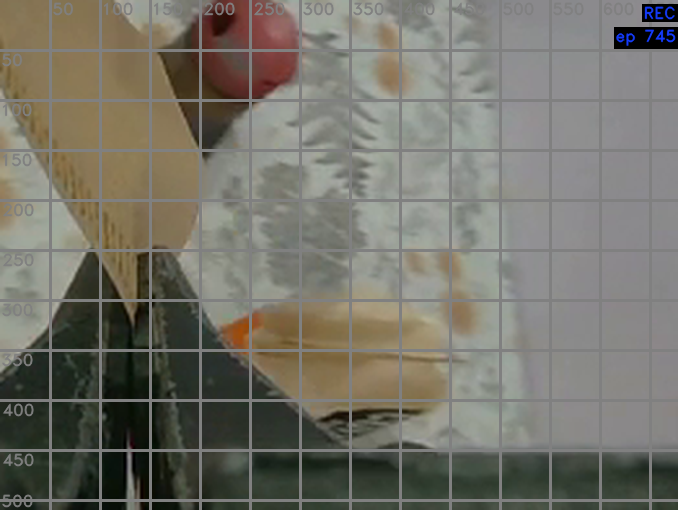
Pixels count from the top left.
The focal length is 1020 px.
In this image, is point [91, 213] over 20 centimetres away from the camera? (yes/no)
No.
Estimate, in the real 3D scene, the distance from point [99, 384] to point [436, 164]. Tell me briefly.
Estimated: 83.3 centimetres.
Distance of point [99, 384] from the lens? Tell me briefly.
Roughly 9.4 centimetres.
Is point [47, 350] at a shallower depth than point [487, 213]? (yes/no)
Yes.
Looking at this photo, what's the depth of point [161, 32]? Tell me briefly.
I'd say 77.1 centimetres.
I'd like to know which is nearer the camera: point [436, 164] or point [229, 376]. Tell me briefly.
It's point [229, 376].
